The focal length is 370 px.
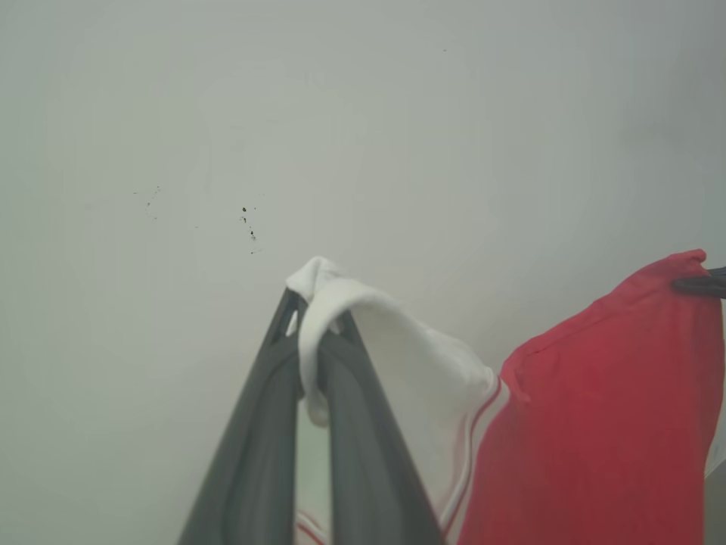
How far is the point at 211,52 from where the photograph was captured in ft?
1.194

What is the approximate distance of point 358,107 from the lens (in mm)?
420

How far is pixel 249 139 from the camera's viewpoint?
1.262ft

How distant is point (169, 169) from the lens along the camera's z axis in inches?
14.35

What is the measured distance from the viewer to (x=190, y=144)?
36.8 centimetres

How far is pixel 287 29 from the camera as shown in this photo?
0.387 meters
